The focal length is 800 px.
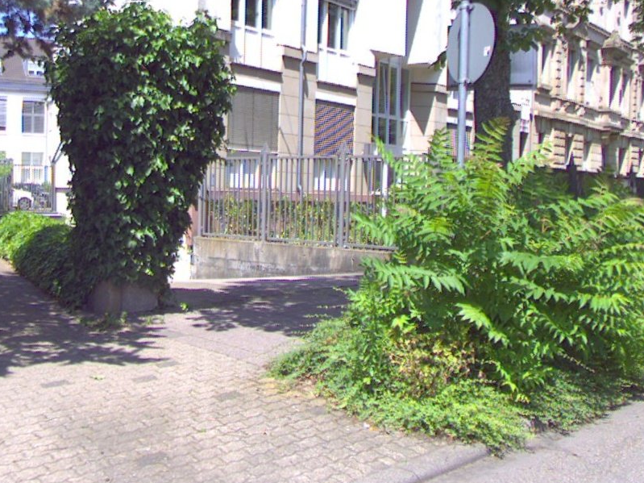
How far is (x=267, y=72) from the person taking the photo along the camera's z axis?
20270 millimetres

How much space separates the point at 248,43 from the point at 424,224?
1494cm

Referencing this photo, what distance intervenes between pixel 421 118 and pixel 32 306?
836 inches

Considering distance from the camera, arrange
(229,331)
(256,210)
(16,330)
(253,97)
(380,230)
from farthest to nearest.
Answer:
(253,97), (256,210), (229,331), (16,330), (380,230)

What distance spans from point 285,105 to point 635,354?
14546mm

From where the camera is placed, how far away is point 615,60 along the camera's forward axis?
147 ft

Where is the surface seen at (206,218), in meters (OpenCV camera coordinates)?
(-2.67, -0.52, 18.53)

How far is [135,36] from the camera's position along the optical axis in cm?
766

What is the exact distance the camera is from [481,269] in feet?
19.9

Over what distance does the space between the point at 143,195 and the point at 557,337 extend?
3.99m

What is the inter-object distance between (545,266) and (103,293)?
431 cm

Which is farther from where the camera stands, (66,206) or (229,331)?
(66,206)

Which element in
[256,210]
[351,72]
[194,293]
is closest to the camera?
[194,293]

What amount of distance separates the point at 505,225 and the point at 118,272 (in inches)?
150

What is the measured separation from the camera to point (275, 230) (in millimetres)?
20823

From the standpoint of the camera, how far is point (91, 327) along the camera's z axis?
758cm

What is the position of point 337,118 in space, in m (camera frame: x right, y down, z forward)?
(0.37, -3.37, 23.35)

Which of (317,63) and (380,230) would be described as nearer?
(380,230)

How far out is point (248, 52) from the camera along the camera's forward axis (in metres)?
19.9

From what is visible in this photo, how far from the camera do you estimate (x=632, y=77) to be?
157 ft

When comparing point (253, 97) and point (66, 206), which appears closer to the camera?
point (66, 206)

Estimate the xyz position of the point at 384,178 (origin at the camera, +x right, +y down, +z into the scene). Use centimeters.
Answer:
(189, -197, 2680)

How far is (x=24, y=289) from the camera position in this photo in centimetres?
979
